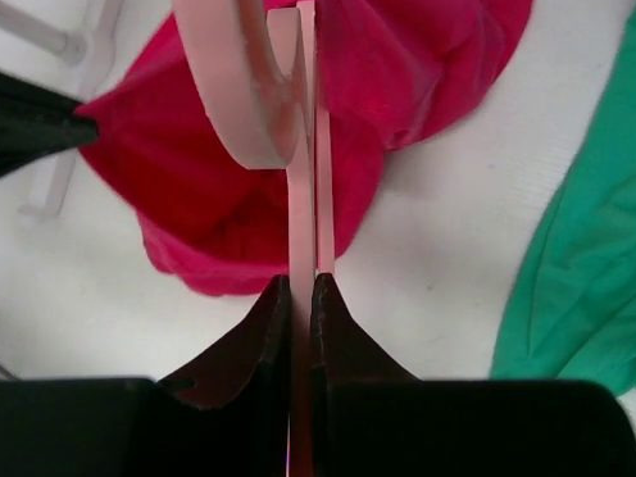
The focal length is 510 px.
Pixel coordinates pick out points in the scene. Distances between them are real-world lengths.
A straight line from point 69,222 to point 475,101 would be 42.0 centimetres long.
Between point 69,222 and point 541,391, the one that comes first in depth is point 541,391.
Looking through the camera, point 251,135 is about 8.3 centimetres away.
Comparing point 475,101 with point 87,241, the object at greater depth is point 87,241.
From the lens, point 31,154 is about 21.8 centimetres away.
